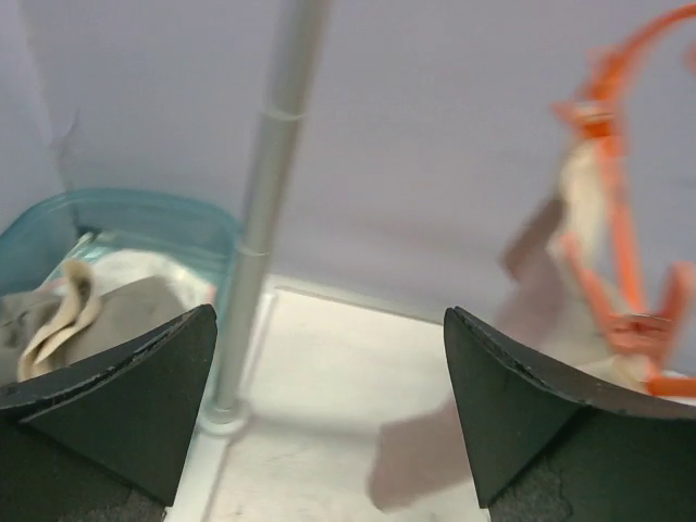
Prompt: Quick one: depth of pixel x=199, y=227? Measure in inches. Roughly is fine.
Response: 22 inches

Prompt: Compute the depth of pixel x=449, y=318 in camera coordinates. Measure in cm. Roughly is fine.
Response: 14 centimeters

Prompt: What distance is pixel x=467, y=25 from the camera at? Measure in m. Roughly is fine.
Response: 0.38 meters

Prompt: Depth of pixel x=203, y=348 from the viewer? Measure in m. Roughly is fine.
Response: 0.14 meters

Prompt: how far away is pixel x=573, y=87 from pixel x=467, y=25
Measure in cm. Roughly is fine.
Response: 12 centimeters

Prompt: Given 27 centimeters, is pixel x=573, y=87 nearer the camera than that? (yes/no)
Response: no

